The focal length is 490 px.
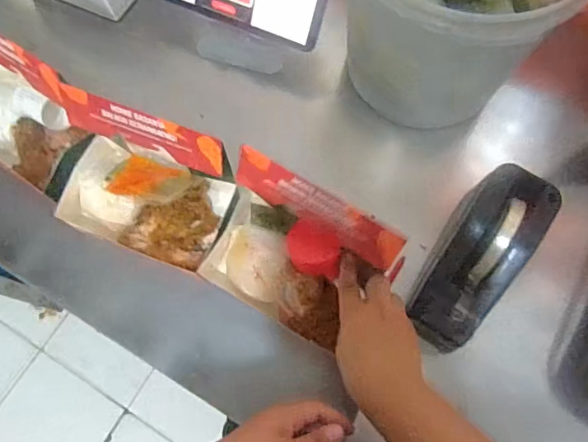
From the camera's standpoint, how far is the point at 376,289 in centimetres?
47.0

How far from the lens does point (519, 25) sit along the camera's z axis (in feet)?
1.39

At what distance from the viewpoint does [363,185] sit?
0.90m

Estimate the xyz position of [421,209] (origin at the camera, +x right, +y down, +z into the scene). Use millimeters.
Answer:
(221, -21, 857)

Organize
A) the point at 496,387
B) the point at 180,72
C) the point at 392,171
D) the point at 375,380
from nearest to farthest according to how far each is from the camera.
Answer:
the point at 375,380 → the point at 180,72 → the point at 392,171 → the point at 496,387

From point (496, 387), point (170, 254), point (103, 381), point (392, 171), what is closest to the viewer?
point (170, 254)

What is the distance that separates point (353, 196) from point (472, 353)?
506 millimetres

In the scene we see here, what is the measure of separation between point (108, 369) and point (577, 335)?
120.4 cm

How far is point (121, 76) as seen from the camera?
688 mm

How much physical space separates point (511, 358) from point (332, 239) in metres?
0.76

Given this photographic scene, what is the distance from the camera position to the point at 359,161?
883 millimetres

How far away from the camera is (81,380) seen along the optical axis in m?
1.36

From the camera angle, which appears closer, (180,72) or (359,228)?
(359,228)

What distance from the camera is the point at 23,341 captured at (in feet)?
4.52

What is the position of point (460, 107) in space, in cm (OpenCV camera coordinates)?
(20.3, -13.8, 60.1)

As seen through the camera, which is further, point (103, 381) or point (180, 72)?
point (103, 381)

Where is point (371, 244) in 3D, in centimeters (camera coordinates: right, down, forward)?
(7.0, 2.1, 44.9)

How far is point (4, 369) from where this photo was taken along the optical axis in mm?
1360

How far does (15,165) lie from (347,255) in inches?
17.12

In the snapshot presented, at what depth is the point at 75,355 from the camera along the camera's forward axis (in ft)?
4.54

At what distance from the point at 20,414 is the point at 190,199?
1119 mm

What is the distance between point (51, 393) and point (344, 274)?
119.5 centimetres

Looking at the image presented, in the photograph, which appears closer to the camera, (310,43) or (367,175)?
(310,43)
